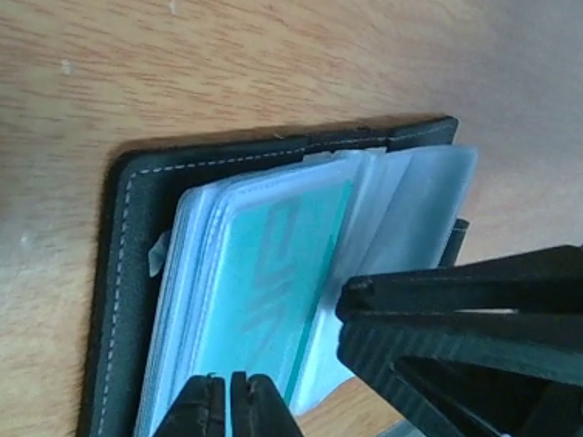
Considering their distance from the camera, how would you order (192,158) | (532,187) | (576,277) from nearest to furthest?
(192,158) → (576,277) → (532,187)

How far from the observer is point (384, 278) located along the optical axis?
186 millimetres

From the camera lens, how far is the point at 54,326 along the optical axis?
0.114 m

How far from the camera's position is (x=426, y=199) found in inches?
8.15

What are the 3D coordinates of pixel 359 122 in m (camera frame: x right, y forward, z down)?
(0.019, 0.177, -0.028)

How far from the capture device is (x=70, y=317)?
0.380ft

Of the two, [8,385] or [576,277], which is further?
[576,277]

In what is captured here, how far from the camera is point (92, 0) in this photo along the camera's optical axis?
0.300ft

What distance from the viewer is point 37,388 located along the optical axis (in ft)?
0.384

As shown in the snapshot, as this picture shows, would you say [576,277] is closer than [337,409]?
Yes

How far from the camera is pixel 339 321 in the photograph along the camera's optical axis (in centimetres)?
19.8

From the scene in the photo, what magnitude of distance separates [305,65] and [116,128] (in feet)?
0.183

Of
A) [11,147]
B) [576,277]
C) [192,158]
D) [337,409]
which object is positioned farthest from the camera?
[337,409]

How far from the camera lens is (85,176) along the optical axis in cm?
10.5

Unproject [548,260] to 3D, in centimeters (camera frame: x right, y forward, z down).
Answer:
(7.7, 19.3, 1.2)

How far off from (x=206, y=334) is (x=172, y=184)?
3.7 centimetres

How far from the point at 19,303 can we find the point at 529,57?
247 millimetres

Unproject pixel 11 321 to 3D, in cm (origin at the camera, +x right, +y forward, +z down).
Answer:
(-5.0, 10.5, 1.9)

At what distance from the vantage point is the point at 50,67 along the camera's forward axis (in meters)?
0.090

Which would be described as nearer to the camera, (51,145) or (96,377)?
(51,145)

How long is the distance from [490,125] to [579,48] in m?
0.105

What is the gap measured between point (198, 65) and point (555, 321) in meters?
0.112

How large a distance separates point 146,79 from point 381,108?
3.71 inches
